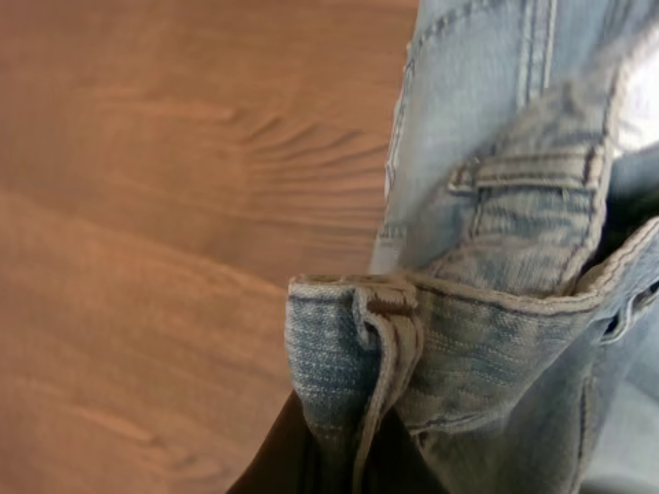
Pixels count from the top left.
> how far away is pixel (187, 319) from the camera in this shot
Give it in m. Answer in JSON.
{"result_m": 0.37}
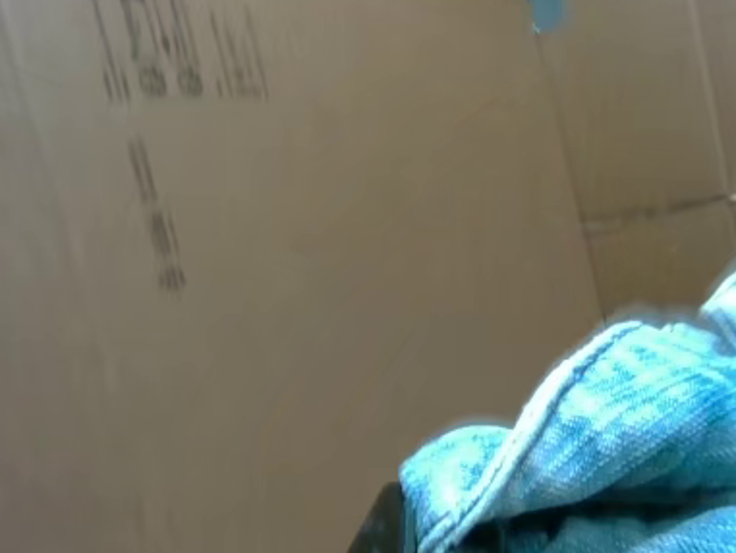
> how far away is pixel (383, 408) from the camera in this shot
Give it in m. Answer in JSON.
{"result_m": 0.45}
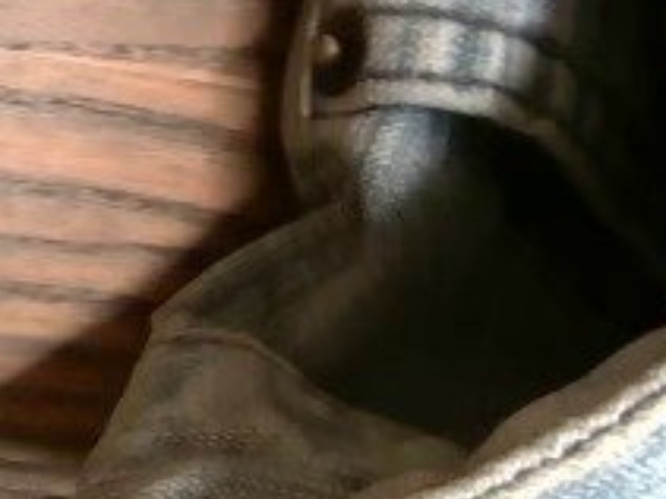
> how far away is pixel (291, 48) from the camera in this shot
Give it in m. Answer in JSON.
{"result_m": 0.13}
